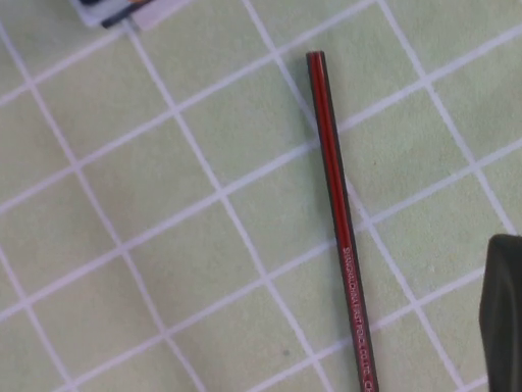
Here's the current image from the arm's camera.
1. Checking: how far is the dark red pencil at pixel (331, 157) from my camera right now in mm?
The camera is 242 millimeters from the dark red pencil at pixel (331, 157).
